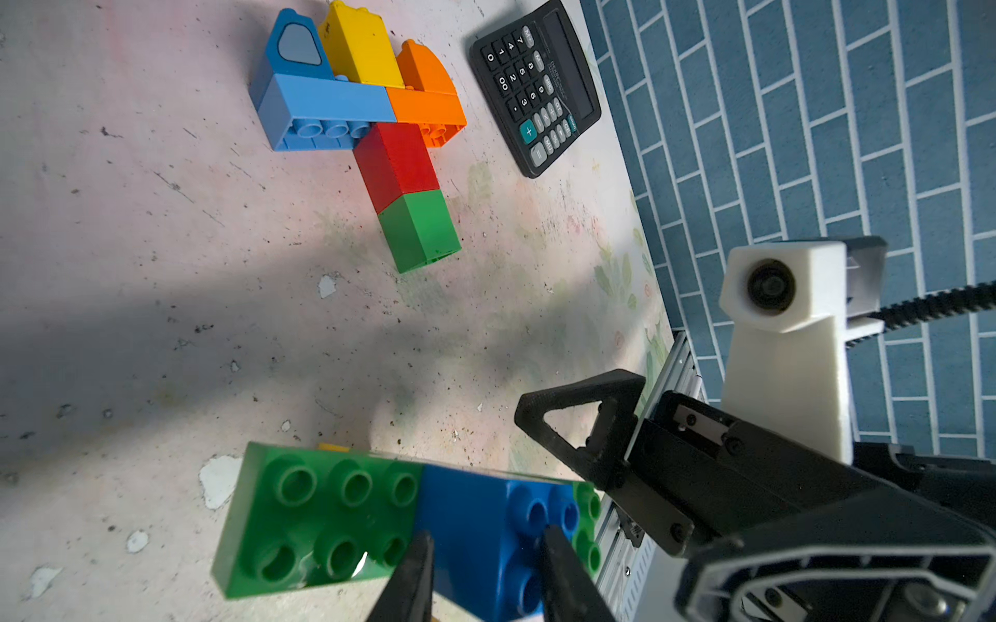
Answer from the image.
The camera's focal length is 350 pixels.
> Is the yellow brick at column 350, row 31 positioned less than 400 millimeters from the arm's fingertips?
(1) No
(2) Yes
2
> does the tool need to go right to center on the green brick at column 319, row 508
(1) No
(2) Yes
1
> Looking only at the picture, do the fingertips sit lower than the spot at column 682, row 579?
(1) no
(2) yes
1
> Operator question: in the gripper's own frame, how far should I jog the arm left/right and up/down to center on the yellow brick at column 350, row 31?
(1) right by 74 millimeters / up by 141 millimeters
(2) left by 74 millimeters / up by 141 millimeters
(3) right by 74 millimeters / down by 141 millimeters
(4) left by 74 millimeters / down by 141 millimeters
2
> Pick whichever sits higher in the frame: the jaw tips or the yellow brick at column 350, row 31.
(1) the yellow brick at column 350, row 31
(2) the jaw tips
1
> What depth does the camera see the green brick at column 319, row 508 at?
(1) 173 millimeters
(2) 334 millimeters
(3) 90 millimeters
3
